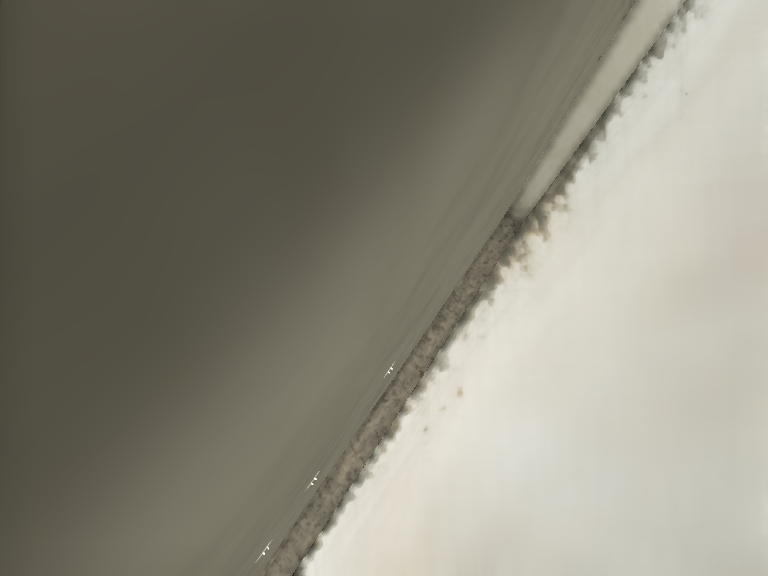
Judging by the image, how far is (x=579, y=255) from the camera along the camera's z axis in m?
0.371

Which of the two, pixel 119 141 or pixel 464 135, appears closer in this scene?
pixel 119 141

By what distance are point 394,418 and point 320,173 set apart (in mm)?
2335

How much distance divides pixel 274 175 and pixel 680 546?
162 millimetres

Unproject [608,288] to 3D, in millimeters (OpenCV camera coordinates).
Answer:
(160, 0, 237)

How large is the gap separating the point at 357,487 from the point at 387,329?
113.8 centimetres

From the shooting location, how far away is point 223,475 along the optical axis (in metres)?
0.268

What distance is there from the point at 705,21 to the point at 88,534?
3.160 feet

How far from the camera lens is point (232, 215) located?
0.367ft

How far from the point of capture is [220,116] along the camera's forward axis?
0.088 m

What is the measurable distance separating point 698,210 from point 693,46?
1.832 feet

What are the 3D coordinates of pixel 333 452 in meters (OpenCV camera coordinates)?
(-0.202, 0.658, 1.328)

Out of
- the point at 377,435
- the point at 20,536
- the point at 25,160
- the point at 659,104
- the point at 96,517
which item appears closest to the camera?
the point at 25,160

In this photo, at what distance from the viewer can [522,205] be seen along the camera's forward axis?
2.623 m

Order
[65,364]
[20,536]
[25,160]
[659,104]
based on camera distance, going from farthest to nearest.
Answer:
[659,104] → [20,536] → [65,364] → [25,160]

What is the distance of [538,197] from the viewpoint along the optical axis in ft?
8.078

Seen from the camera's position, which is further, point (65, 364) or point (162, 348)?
point (162, 348)

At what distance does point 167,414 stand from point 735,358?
0.215 m

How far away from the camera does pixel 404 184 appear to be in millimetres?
240

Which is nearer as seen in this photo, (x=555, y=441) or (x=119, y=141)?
(x=119, y=141)

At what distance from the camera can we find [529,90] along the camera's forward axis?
0.455 m

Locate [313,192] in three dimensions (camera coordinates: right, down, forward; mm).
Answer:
(-31, -42, 146)

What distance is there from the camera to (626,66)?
153.8 cm
